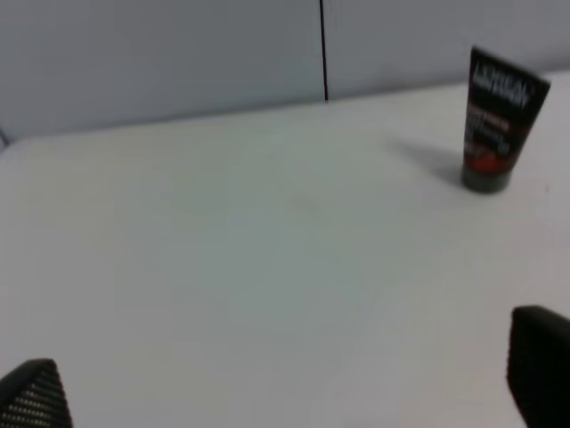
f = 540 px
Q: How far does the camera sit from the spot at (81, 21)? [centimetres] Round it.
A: The camera is 62 centimetres from the spot at (81, 21).
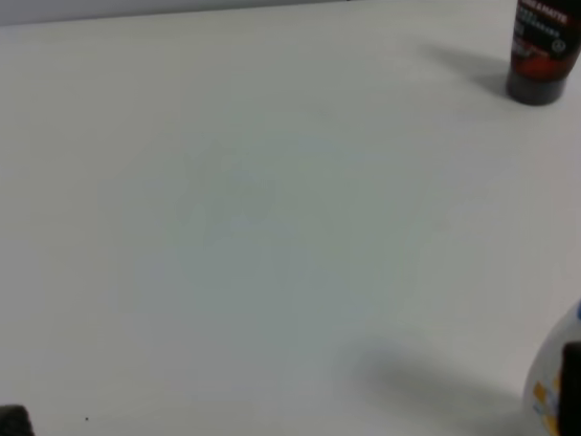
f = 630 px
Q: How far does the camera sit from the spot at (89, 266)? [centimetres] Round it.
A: The camera is 45 centimetres from the spot at (89, 266).
